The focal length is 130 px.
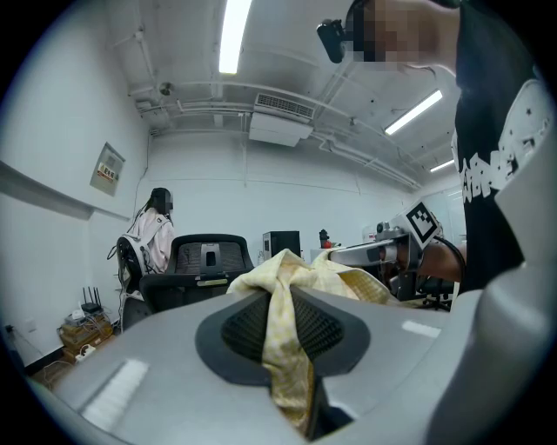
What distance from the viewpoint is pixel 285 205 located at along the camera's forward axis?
7.451 feet

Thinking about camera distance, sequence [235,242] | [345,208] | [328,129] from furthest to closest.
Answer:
[345,208]
[328,129]
[235,242]

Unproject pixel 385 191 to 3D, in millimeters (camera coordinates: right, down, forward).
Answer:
(3315, -937, 3354)

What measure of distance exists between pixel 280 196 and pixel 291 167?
67.4 cm

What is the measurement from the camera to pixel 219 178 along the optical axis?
2002 mm

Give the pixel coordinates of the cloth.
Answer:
[285, 335]

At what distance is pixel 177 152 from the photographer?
1.81 meters

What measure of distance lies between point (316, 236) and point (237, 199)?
5.059ft

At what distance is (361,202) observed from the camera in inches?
113.62

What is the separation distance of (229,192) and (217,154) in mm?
764

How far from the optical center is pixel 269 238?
1.59 m

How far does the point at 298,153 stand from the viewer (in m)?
2.51

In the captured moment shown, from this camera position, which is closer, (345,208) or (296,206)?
(296,206)

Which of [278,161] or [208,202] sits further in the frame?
[278,161]

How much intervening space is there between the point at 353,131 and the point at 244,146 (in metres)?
2.52

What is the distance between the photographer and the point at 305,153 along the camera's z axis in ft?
8.41

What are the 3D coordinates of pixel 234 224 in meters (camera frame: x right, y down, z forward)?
(-0.683, 0.044, 1.977)

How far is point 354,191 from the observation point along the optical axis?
112.59 inches
